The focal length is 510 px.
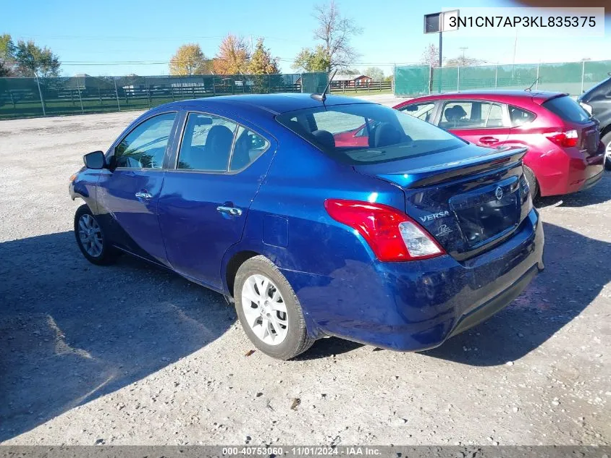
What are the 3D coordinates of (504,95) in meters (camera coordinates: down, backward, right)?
(-1.75, -6.66, 2.61)

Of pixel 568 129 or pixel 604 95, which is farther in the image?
pixel 604 95

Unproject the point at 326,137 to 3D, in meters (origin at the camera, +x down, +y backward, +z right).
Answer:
(-0.59, -3.28, 0.14)

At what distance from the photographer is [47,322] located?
4.10 m

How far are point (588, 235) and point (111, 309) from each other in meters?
4.91

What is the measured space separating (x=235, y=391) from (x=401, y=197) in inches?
61.0

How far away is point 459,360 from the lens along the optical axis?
3274 millimetres

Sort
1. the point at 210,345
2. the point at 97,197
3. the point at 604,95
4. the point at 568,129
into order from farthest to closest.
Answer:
the point at 604,95 → the point at 568,129 → the point at 97,197 → the point at 210,345

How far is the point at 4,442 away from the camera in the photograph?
107 inches

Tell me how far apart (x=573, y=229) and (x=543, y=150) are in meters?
1.07

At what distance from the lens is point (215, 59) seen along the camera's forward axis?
72.4m

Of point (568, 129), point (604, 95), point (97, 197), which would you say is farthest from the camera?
point (604, 95)

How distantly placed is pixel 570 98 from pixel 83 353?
647cm

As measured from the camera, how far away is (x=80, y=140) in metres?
17.9

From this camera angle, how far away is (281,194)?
304 centimetres

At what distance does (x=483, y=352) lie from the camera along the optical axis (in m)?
3.35

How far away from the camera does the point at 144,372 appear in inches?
131

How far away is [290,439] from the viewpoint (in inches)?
104

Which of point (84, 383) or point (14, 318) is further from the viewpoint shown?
point (14, 318)

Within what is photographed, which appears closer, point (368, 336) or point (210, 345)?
point (368, 336)

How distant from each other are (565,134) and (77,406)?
233 inches

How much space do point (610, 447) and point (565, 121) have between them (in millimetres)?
4765

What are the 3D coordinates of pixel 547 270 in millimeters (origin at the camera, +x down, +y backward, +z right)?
(376, -4623, 2205)
